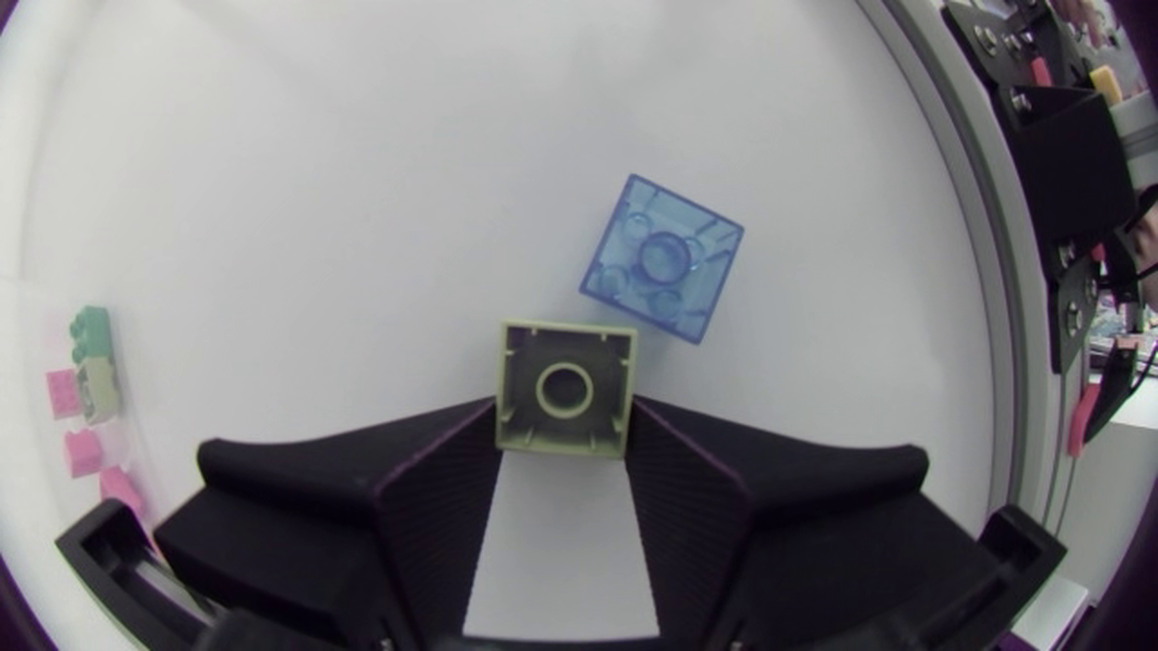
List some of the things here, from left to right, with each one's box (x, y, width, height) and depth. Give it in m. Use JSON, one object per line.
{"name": "teal green toy block", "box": [496, 320, 141, 138], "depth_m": 0.092}
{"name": "translucent blue toy block", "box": [581, 175, 163, 169], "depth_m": 0.095}

